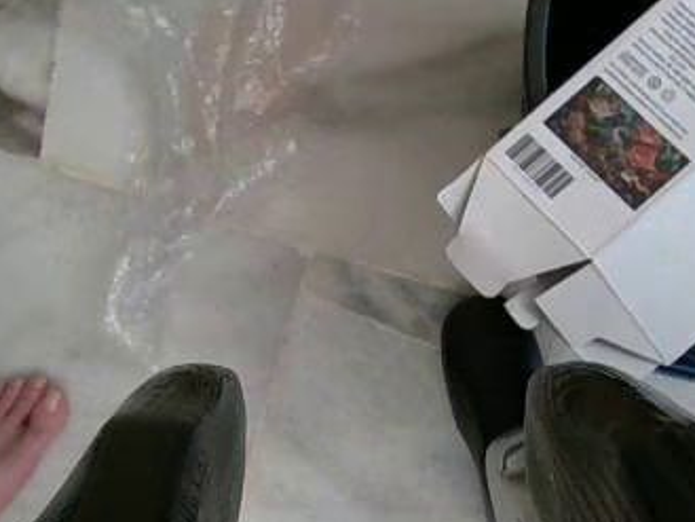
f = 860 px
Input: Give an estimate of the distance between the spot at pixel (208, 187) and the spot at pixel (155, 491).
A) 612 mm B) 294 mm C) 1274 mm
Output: A) 612 mm
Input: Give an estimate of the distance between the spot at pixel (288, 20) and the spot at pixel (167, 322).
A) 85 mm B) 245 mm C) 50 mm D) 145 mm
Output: B) 245 mm
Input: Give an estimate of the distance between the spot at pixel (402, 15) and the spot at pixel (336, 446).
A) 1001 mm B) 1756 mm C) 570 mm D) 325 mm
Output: D) 325 mm
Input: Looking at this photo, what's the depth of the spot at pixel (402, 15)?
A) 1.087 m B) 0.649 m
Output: B) 0.649 m
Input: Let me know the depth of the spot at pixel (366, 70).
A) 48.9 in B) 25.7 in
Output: B) 25.7 in
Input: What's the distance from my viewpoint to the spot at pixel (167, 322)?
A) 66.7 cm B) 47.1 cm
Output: A) 66.7 cm
